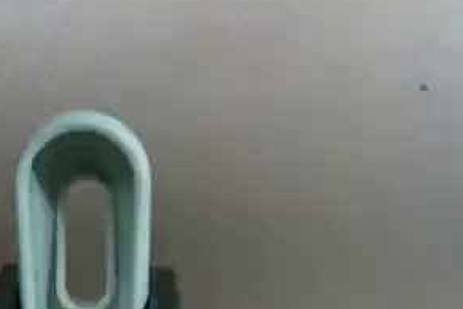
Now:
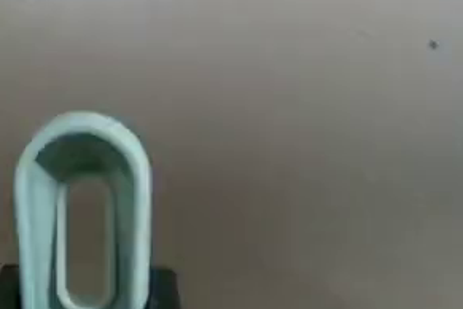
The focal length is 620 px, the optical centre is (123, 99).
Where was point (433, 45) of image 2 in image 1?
[423, 88]
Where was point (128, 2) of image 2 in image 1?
[134, 46]
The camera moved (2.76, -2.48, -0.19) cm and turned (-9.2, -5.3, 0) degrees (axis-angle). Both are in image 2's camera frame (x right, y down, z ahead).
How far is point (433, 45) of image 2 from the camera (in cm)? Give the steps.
Same point in image 1: (423, 88)
Lens distortion: small
Without the rotation = (423, 88) rotated by (9.2, 5.3, 0) degrees = (503, -16)
Disparity in x = 503 - 433 = 70 px
Pixels from centre = 503 - 123 = 380 px
Depth = (focal length · move right - pixels from centre · move ahead) / disparity = (620 · 2.76 - 380 · (-0.19)) / 70 = (1711.2 - (-72.2)) / 70 = 1783.4 / 70 = 25.5 cm
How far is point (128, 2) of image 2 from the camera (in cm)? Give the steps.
Same point in image 1: (134, 46)
Lens distortion: small
Without the rotation = (134, 46) rotated by (9.2, 5.3, 0) degrees = (193, -57)
Disparity in x = 193 - 128 = 65 px
Pixels from centre = 193 - 123 = 70 px
Depth = (focal length · move right - pixels from centre · move ahead) / disparity = (620 · 2.76 - 70 · (-0.19)) / 65 = (1711.2 - (-13.3)) / 65 = 1724.5 / 65 = 26.5 cm
